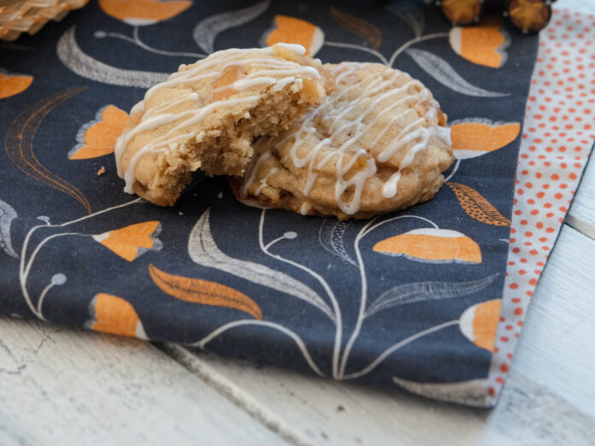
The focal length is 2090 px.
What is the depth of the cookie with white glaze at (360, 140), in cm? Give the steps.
Edges: (251, 159), (453, 159)
Actual size ≈ 6.2 cm
Size in pixels = 453 − 251 = 202 px
Depth = focal length × actual size / size in pixels = 2090 × 6.2 / 202 = 64.1 cm
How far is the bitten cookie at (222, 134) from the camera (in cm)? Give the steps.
Edges: (115, 165), (328, 77)
Actual size ≈ 7.0 cm
Size in pixels = √((328 − 115)² + (165 − 77)²) = 230 px
Depth = focal length × actual size / size in pixels = 2090 × 7.0 / 230 = 63.6 cm
